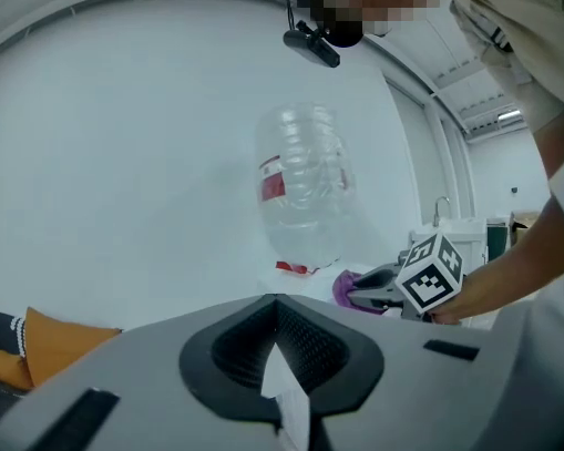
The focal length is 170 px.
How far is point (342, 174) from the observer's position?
409mm

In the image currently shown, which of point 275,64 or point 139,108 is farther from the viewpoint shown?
point 275,64

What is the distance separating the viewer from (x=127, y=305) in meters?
0.475

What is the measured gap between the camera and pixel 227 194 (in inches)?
24.88

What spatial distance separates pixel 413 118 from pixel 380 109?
1.358m

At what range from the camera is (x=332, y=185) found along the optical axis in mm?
398

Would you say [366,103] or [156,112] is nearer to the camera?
[156,112]

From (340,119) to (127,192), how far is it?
45.64 inches

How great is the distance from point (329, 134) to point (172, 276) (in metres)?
0.711

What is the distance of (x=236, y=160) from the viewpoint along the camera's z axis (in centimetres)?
64.1

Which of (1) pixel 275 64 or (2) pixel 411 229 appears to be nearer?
(1) pixel 275 64

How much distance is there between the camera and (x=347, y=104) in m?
0.916

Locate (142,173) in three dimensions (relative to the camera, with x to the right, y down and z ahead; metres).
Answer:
(-0.526, -0.187, 0.493)

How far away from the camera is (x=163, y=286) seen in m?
0.538

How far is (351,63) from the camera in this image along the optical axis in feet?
3.192

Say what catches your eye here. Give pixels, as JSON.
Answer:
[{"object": "cloth", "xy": [345, 286]}, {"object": "bottle", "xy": [304, 186]}]

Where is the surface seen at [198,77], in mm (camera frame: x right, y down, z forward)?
(-382, -685, 548)

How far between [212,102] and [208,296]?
827mm
